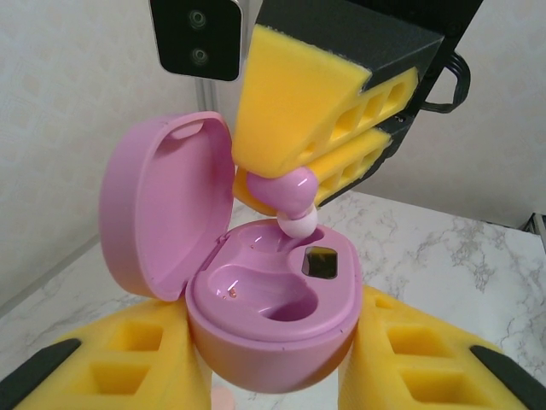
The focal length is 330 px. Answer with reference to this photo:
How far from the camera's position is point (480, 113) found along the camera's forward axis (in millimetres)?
586

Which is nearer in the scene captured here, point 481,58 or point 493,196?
point 481,58

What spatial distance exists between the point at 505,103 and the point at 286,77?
635 mm

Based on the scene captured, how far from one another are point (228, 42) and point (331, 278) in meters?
0.128

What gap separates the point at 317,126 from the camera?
0.278 ft

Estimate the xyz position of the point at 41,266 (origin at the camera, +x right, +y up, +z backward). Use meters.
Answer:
(-0.372, -0.100, -0.532)

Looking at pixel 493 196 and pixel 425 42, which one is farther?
pixel 493 196

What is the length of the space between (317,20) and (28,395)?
10.2 centimetres

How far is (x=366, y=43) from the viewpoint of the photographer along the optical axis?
3.48 inches

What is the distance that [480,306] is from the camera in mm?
467

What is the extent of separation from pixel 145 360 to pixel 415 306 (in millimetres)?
485

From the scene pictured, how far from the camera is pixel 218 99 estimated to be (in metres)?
0.808

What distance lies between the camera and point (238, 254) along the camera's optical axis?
0.087 metres

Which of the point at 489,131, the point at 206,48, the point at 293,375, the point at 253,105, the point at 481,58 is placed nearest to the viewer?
the point at 293,375

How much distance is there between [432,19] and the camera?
108mm

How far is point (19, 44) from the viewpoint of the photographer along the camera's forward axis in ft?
1.383

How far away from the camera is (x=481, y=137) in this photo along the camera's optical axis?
606mm

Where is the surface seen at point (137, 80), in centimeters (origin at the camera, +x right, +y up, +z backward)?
(-24.8, 22.9, -61.3)

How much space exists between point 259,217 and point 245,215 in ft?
0.093

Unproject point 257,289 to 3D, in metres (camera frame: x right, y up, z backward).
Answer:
(-0.003, -0.020, -0.078)

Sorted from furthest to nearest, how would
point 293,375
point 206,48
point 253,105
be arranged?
1. point 206,48
2. point 253,105
3. point 293,375

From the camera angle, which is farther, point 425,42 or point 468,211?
point 468,211
